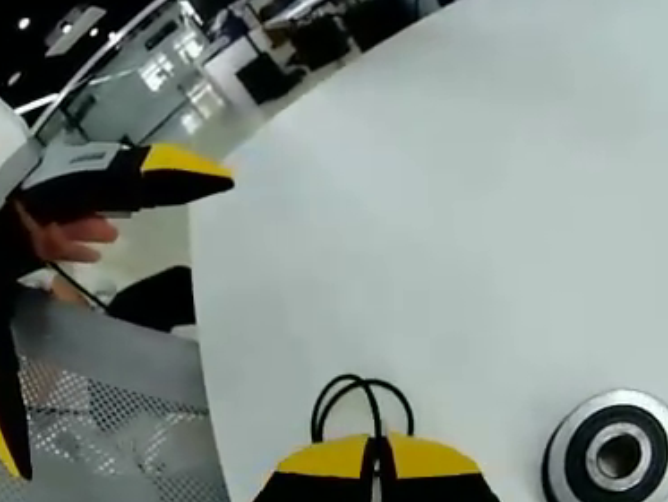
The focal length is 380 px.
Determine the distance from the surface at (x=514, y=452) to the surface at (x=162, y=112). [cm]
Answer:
564.0 centimeters
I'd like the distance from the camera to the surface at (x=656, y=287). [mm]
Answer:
103 millimeters
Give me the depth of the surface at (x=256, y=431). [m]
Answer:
0.167 meters
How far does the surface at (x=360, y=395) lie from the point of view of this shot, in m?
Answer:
0.151 meters
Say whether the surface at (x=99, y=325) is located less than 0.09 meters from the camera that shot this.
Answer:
no
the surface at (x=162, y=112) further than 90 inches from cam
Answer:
yes
